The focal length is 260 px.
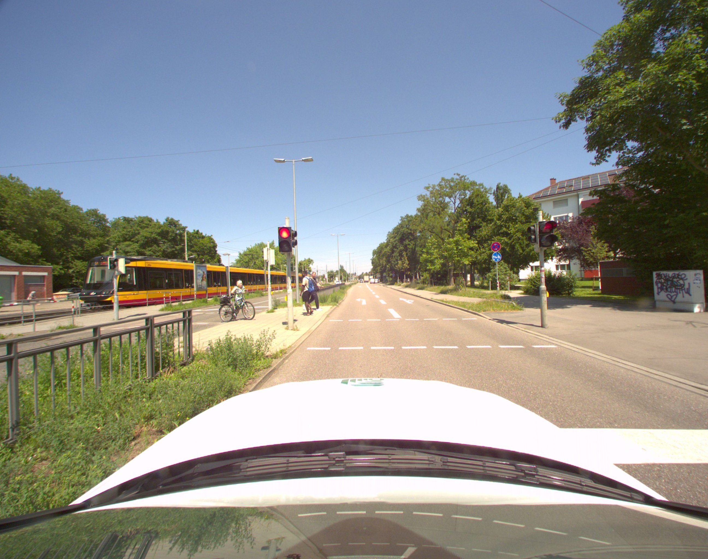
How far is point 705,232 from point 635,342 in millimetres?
8396

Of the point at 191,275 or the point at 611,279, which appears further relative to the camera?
the point at 191,275

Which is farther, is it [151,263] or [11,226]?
[11,226]

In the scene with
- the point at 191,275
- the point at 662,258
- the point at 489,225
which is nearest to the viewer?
the point at 662,258

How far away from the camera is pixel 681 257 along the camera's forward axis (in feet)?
35.2

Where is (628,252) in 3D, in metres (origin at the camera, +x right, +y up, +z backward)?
(12.11, 1.12, -11.88)

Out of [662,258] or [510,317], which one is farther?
[662,258]

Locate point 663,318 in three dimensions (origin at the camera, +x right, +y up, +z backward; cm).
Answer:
(880, -117, -767)

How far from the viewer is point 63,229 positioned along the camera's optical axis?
5715 cm

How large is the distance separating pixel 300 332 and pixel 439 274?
1488 inches

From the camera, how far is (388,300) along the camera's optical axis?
18.9 meters

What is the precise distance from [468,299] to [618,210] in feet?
25.7

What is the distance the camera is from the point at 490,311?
10.8 m

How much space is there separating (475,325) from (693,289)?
7557 millimetres

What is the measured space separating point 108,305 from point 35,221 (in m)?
52.9

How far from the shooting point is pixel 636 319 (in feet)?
25.3

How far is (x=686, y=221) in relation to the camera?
1129 cm

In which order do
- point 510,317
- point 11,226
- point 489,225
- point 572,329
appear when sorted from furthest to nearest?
point 11,226 → point 489,225 → point 510,317 → point 572,329

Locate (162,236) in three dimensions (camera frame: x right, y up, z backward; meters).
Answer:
(-39.76, 8.26, -53.63)

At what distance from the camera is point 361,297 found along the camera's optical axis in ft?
71.2

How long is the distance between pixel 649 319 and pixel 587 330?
2.58 m

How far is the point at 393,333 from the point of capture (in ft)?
24.1

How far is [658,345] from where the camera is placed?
211 inches
